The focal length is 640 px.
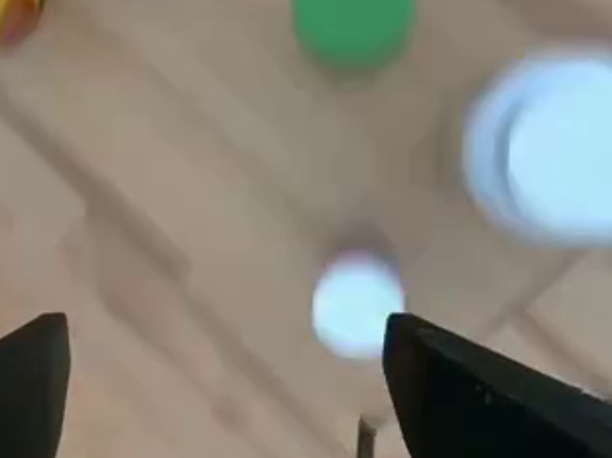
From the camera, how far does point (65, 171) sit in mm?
410

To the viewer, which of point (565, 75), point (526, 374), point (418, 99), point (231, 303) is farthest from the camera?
point (231, 303)

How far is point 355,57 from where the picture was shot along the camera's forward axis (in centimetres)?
24.7

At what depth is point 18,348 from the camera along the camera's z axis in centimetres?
8.1

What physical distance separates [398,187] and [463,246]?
50 millimetres

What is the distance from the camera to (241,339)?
1.366ft

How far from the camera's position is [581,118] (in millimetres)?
210

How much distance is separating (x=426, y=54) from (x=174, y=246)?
19.0cm

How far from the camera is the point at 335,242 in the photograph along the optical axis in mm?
397

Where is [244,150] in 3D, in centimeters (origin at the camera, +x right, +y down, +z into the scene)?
(-3.9, -4.8, 39.3)

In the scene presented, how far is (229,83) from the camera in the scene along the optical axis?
38.8cm

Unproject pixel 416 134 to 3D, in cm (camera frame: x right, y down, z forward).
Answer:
(6.0, -5.4, 38.3)

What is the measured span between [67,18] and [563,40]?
291 mm

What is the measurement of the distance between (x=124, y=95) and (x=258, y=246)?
129mm

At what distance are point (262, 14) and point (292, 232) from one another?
13.2 cm

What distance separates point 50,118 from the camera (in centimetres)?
40.5

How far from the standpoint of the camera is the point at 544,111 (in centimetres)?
21.1

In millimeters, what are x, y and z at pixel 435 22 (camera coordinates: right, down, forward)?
(70, -115, 376)

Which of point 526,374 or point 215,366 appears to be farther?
point 215,366

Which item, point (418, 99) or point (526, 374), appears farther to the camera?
point (418, 99)

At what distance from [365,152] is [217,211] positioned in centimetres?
9.7

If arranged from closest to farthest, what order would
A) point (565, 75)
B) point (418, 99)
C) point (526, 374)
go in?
point (526, 374), point (565, 75), point (418, 99)

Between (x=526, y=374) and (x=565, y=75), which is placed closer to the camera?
(x=526, y=374)
